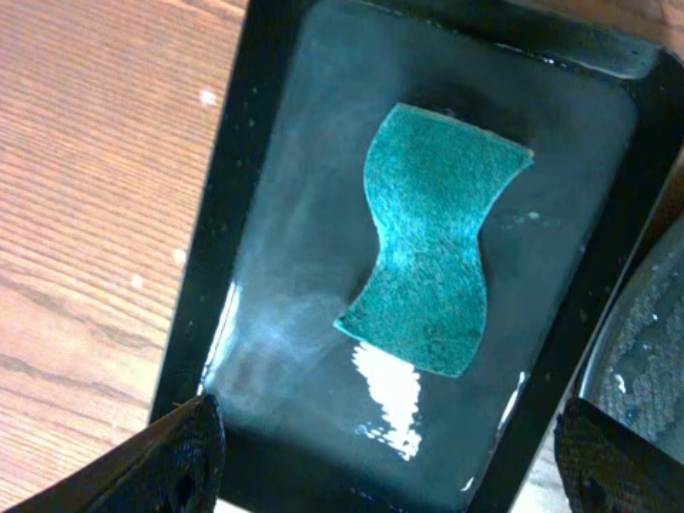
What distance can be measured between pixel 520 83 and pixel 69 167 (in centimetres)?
25.7

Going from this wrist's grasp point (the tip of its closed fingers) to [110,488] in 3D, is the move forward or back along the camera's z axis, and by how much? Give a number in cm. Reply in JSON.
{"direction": "back", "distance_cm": 3.2}

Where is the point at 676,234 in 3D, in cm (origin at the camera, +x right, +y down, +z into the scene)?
(15.6, -1.0, 20.0)

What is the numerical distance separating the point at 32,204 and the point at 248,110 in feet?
0.538

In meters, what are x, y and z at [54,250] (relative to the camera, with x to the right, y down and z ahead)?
(-0.174, -0.004, 0.300)

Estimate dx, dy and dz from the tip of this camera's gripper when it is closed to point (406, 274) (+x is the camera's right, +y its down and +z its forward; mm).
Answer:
(22, -26, 121)

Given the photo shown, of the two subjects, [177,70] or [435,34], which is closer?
[435,34]

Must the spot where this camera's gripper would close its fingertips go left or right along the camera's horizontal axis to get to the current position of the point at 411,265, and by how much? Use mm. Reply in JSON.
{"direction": "right", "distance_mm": 24}

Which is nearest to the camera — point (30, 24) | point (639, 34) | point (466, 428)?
point (639, 34)

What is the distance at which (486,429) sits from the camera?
24.9 cm

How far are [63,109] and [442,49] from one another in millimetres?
217

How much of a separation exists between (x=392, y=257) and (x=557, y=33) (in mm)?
119

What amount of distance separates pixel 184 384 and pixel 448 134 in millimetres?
196

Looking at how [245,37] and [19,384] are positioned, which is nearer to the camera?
[245,37]

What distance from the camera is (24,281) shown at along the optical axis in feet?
1.018

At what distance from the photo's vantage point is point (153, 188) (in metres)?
0.275

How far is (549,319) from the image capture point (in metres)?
0.229

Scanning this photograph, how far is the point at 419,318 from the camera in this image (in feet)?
0.715

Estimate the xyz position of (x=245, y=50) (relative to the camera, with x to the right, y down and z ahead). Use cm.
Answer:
(-4.1, -9.0, 20.7)

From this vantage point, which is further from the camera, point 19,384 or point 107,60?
point 19,384

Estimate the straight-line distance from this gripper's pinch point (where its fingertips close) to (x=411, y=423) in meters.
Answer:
0.179

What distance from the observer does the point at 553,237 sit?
222mm

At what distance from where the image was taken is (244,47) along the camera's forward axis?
0.673 feet

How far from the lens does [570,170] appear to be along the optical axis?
214 millimetres

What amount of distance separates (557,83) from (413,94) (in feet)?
0.225

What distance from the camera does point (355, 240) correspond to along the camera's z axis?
0.817 feet

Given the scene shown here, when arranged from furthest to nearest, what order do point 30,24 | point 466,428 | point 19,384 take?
point 19,384
point 30,24
point 466,428
